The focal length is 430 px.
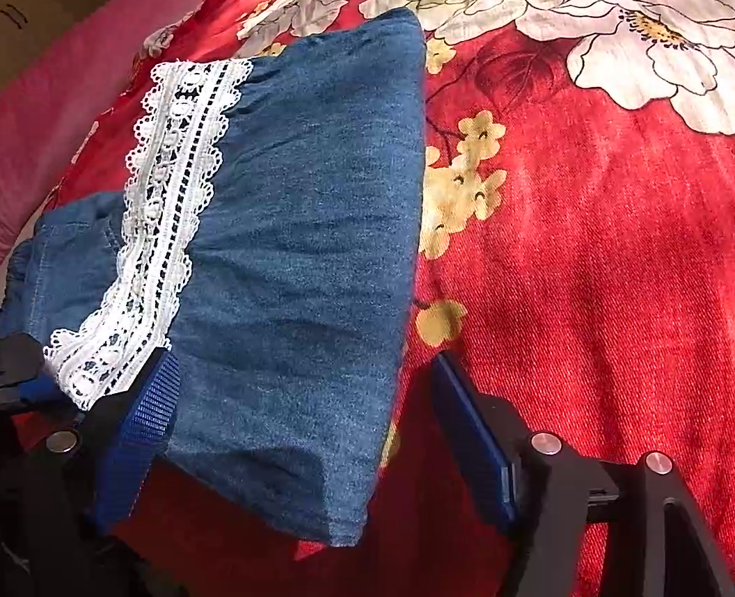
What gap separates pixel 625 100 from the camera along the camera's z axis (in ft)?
0.409

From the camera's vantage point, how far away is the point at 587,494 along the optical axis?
0.065 m

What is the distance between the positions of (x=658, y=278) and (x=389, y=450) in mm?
91

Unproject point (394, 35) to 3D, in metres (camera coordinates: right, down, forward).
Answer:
(0.016, -0.119, 0.169)

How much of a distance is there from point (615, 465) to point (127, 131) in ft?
1.670

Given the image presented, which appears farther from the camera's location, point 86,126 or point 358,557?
point 86,126

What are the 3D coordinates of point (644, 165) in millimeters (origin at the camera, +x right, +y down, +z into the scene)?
(92, -39, 113)

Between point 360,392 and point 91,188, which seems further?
point 91,188

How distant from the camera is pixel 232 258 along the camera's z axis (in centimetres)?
16.0

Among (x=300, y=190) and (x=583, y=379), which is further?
(x=300, y=190)

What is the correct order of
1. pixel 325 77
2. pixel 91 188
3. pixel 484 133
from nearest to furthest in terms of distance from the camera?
pixel 484 133 → pixel 325 77 → pixel 91 188

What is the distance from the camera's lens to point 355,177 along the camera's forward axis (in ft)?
0.487

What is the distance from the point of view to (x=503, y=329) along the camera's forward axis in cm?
11.9

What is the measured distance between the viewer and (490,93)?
15.6 cm

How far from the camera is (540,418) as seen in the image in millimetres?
104

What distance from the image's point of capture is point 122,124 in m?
0.416

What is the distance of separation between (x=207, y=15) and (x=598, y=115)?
0.640 metres

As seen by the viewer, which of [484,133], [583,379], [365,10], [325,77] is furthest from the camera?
[365,10]

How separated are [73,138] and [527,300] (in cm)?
76.8

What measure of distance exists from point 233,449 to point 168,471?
69 millimetres

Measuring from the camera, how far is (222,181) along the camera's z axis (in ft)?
0.588

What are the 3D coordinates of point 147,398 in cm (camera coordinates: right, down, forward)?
(-5.3, 2.6, 9.4)

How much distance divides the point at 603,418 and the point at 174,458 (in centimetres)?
13.7
